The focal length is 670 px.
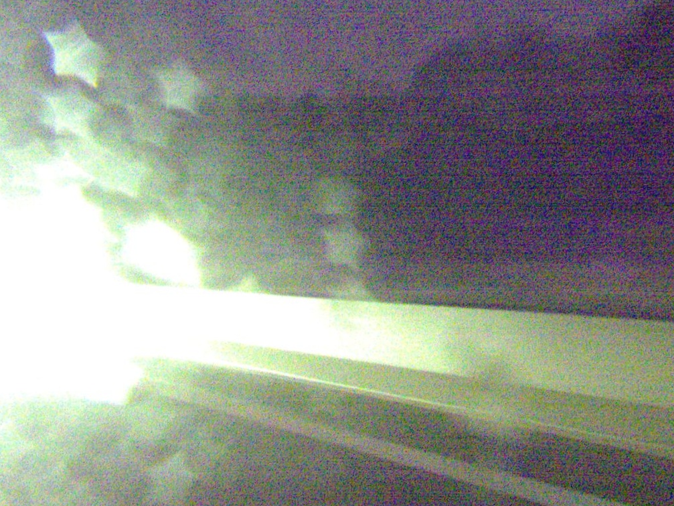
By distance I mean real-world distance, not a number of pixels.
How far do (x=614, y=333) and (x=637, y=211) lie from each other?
96.5 ft

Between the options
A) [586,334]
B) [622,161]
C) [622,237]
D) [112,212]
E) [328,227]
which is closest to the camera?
[586,334]

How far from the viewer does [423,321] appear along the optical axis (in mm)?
6338

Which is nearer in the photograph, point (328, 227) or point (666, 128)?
point (666, 128)

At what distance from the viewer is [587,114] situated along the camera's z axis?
38.0 m

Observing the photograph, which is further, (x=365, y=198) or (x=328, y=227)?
(x=365, y=198)

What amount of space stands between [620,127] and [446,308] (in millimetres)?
40135

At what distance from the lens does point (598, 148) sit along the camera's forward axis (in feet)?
140

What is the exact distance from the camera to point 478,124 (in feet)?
206

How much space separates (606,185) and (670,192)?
310 centimetres

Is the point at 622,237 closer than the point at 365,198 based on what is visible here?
Yes

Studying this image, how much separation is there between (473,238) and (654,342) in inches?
1282

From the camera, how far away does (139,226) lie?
6554 cm

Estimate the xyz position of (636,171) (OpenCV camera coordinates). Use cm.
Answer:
(1558, -408, 3365)

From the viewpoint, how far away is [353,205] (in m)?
48.5

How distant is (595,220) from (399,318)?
30.4m

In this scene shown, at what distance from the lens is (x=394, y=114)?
42535 mm

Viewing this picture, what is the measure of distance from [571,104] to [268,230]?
24.9m

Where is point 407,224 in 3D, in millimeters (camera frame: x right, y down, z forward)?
(4493, -1725, 41999)

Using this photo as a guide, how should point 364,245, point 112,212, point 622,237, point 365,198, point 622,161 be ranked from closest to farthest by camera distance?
point 622,237
point 622,161
point 364,245
point 365,198
point 112,212

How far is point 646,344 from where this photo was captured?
483 centimetres

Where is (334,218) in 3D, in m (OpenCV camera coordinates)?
(-0.13, -2.53, 49.48)

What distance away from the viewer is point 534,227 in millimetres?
35015
